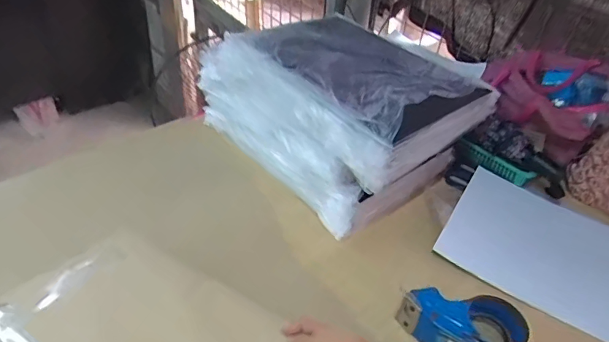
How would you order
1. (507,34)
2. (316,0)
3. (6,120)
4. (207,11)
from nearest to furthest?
(507,34)
(316,0)
(207,11)
(6,120)

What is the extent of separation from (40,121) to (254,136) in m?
2.176

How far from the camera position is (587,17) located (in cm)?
104.8

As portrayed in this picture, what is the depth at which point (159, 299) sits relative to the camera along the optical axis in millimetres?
511

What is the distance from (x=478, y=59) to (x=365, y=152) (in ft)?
2.082

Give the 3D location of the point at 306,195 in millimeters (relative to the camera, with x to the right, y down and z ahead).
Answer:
(5, 42, 818)

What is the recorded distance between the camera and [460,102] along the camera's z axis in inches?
31.27

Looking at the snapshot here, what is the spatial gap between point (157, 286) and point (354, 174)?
0.328 meters

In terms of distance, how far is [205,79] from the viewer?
944mm

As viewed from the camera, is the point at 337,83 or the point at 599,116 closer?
the point at 337,83

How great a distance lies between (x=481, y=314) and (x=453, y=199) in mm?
302

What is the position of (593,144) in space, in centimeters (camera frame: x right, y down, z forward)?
(56.5, -5.2, 90.5)

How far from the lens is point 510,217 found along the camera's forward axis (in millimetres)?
973

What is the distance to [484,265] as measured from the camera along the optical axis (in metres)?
1.054

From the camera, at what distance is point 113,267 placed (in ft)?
1.779

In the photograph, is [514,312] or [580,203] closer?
[514,312]

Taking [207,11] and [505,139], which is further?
[207,11]

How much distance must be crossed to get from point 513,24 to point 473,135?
1.084 feet

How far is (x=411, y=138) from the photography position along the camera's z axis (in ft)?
2.309

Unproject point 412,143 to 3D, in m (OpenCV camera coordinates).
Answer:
(0.164, -0.042, 0.713)

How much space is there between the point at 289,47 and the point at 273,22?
0.963 metres

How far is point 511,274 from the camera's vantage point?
1042mm

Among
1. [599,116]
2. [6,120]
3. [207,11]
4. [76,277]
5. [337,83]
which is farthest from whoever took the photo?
[6,120]
